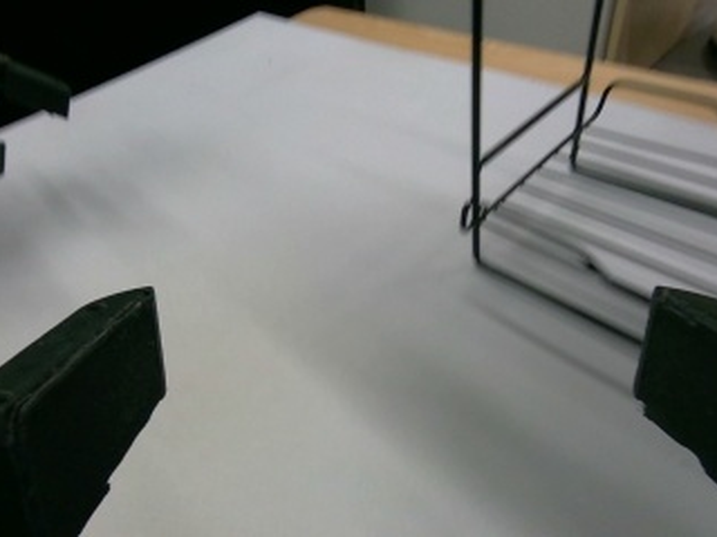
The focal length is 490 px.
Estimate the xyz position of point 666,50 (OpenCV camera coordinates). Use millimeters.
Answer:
(1051, -746, 1658)

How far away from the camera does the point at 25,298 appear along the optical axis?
12.30 inches

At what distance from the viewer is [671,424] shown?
0.274ft

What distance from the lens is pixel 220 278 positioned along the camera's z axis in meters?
0.298

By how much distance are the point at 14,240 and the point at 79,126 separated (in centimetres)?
18.0

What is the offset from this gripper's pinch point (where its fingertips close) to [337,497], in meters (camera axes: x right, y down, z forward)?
(-0.016, 0.086, 0.083)

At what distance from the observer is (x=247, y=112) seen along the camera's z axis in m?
0.453

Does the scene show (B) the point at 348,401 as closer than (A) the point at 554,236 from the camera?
Yes

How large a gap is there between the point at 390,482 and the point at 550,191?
0.206m

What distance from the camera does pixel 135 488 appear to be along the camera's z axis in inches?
8.31

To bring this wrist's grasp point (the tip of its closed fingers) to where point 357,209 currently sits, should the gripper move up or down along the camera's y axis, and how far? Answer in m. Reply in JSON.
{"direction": "up", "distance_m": 0.046}

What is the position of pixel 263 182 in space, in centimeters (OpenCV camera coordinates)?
(-7.2, -6.5, 36.6)

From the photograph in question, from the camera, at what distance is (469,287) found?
263 millimetres

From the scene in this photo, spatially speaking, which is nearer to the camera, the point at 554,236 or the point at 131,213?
the point at 554,236

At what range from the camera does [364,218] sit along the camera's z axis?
1.043 ft

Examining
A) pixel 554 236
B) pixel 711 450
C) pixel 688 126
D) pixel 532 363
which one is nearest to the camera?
pixel 711 450

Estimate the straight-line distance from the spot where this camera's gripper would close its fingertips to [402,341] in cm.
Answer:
13.7

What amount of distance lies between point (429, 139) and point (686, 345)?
31.3 cm

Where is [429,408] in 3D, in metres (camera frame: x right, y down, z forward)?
(0.031, 0.062, 0.217)

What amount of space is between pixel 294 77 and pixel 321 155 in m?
0.160

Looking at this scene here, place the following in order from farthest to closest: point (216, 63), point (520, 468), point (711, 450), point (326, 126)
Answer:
point (216, 63), point (326, 126), point (520, 468), point (711, 450)

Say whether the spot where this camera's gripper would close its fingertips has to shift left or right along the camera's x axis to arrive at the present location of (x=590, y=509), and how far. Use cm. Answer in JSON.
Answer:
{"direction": "right", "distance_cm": 7.8}

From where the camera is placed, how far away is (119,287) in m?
0.307

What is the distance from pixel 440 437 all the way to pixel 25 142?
0.505 metres

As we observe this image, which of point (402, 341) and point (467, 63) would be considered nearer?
point (402, 341)

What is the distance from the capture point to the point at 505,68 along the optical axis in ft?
1.535

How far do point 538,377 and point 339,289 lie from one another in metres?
0.114
